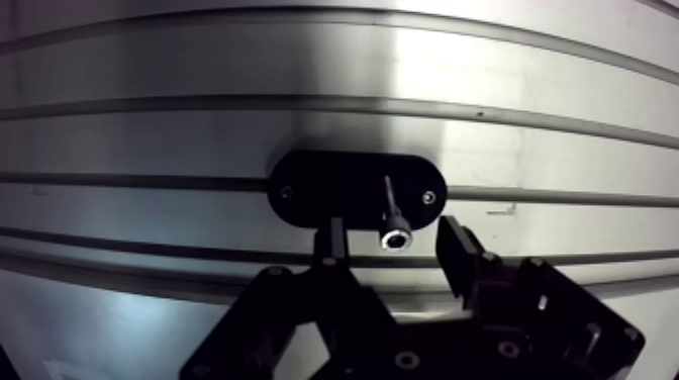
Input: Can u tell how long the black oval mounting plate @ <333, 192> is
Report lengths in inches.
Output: 4 inches.
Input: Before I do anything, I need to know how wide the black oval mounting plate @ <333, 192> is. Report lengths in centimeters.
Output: 4 centimeters.
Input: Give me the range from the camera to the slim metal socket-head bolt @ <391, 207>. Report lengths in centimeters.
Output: 20 centimeters.
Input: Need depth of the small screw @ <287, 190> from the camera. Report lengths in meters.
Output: 0.22 meters.
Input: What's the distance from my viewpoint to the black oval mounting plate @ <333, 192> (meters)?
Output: 0.22 meters.
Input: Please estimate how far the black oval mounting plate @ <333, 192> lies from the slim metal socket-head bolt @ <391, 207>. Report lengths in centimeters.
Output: 4 centimeters.
